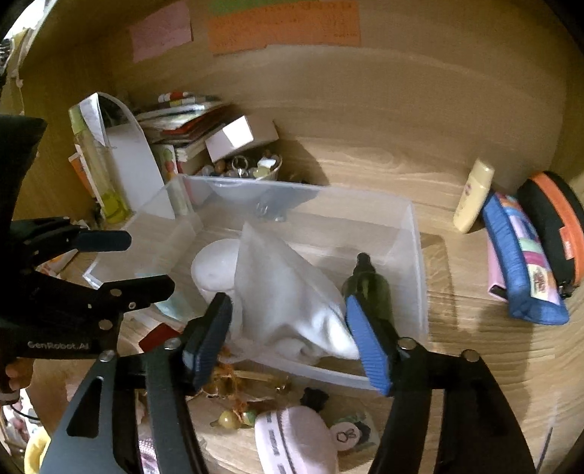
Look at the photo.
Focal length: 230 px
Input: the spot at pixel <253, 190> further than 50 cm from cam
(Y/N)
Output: N
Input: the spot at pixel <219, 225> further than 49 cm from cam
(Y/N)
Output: N
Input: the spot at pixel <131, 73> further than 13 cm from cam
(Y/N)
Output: Y
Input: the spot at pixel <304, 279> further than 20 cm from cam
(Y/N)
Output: N
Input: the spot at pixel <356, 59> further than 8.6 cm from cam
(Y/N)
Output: Y
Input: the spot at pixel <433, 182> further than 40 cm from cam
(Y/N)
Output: N
